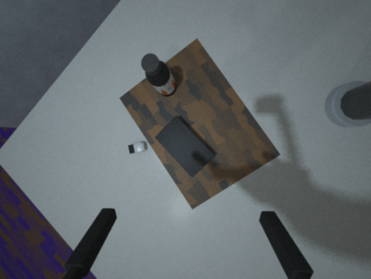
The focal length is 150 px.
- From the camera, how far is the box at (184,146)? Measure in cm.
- 32.0 cm
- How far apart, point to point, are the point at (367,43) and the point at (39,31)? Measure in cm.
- 78.9 cm
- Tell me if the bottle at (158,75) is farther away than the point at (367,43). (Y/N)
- N
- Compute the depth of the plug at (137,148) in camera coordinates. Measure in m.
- 0.341 m
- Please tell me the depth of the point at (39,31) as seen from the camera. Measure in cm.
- 40.5 cm
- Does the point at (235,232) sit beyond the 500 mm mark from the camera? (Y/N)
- N
